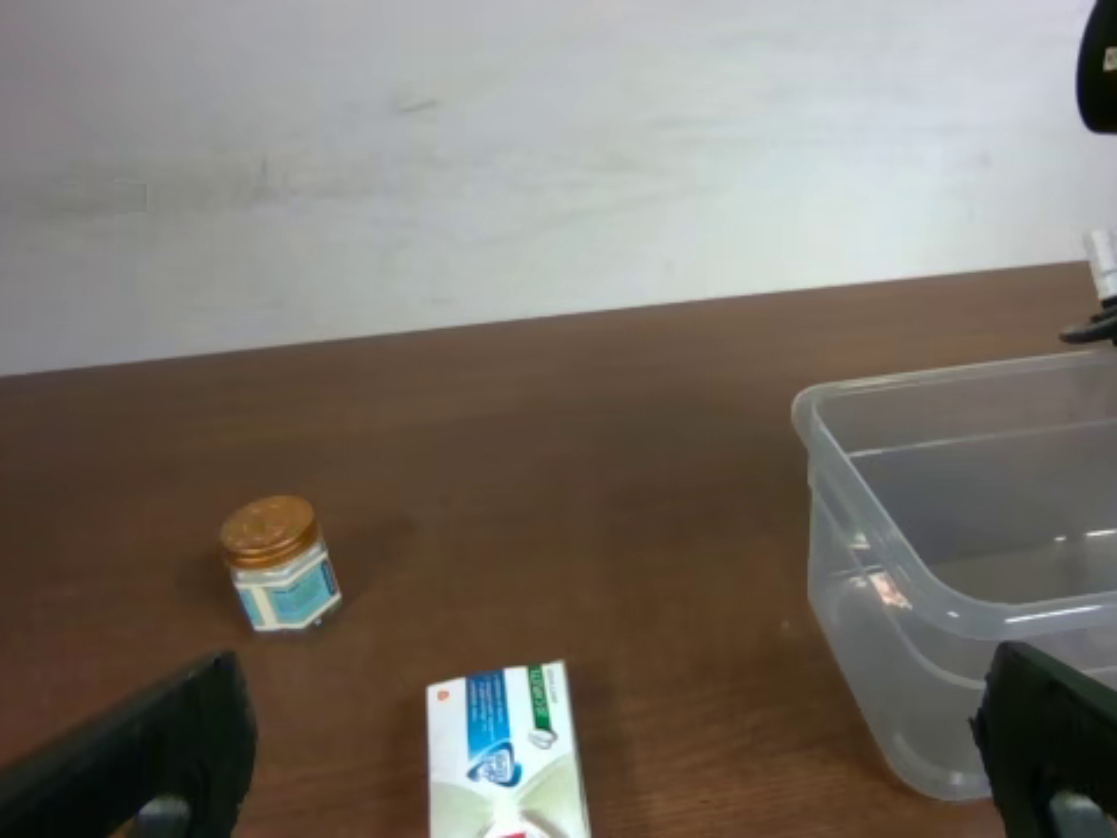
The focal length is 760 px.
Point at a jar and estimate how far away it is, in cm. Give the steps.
Position in the image: (278, 559)
Endpoints: (259, 502), (298, 629)
Span in pixels = sqrt((298 - 259)^2 + (629 - 502)^2) = 133 px
True span: about 5.9 cm
Distance = focal length * true span / span in pixels = 760 * 5.9 / 133 = 33.7 cm
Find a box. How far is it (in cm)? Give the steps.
Position in the image: (506, 755)
Endpoints: (428, 755), (575, 749)
Span in pixels = sqrt((575 - 428)^2 + (755 - 749)^2) = 147 px
True span: about 4.9 cm
Distance = focal length * true span / span in pixels = 760 * 4.9 / 147 = 25.3 cm
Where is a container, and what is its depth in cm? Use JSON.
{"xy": [1048, 513], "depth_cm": 34.9}
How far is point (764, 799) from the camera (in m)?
0.258
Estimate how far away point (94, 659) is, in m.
0.330
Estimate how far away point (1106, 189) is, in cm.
65.7
